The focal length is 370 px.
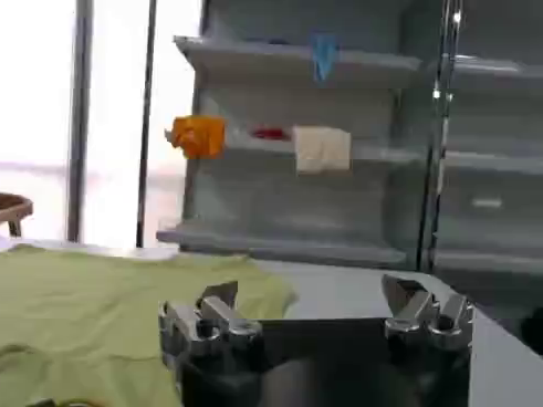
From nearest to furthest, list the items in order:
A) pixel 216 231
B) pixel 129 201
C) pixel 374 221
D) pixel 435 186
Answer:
1. pixel 435 186
2. pixel 216 231
3. pixel 374 221
4. pixel 129 201

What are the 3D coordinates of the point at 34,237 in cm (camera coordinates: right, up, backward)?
(-128.7, -18.5, -210.7)

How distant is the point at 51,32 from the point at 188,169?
1.11m

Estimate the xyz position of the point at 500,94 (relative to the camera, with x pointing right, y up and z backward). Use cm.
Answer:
(94.7, 45.1, -143.7)

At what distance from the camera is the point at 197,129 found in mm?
1314

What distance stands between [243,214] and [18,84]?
1432mm

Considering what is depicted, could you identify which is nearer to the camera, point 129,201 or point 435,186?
point 435,186

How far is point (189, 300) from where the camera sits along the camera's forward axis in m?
0.52

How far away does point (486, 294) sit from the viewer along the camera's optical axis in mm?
1532

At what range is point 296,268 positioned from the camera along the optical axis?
0.73 meters

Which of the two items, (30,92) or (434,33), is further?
(30,92)

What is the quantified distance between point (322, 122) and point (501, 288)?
109.0 cm

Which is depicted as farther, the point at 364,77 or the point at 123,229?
the point at 123,229

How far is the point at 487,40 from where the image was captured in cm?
154.3

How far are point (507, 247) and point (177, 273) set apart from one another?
1.48 meters

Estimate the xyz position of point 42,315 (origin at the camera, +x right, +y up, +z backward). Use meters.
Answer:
(-0.260, -0.128, -0.437)

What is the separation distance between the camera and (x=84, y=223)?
6.743 feet

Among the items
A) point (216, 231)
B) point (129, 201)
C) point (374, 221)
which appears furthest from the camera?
point (129, 201)

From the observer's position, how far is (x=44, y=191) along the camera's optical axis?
6.844ft

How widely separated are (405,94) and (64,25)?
1.77 meters

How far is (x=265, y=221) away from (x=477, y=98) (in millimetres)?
1071

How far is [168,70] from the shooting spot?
75.95 inches

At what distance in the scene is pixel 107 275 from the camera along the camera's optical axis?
608 millimetres
